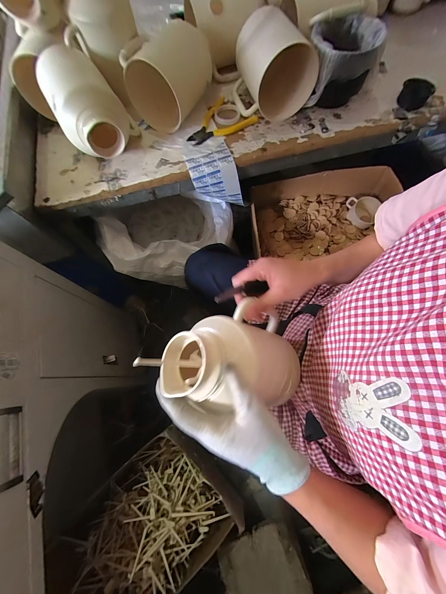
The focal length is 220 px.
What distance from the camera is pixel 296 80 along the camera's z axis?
1.632ft

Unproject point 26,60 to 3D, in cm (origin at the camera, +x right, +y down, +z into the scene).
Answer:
(-40.7, -49.1, 46.6)

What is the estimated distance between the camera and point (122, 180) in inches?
20.08

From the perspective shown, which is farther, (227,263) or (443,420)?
(227,263)

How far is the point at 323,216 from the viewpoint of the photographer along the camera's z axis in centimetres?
73.3

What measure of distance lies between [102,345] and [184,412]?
1.785ft

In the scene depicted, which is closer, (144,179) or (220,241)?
(144,179)

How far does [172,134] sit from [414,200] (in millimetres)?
527

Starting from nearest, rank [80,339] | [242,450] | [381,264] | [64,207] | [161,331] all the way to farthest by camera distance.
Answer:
[242,450]
[381,264]
[64,207]
[80,339]
[161,331]

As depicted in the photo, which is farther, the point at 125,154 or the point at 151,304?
the point at 151,304

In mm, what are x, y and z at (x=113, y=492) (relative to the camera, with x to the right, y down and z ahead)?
(-300, 539, 608)

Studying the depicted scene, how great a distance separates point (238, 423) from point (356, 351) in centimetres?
15.6

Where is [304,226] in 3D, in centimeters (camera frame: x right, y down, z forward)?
(27.2, -23.3, 74.0)

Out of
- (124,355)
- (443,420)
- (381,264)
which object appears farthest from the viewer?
(124,355)

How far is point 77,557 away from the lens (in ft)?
1.723

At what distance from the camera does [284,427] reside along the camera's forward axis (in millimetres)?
426

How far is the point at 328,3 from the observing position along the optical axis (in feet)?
1.814

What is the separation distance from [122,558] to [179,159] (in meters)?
0.947

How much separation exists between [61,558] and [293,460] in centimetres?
67.4

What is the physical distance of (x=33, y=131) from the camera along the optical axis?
56.2cm

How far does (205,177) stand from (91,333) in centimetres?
53.2

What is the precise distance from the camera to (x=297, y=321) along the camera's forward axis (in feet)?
1.544

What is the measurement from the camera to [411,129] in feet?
1.773
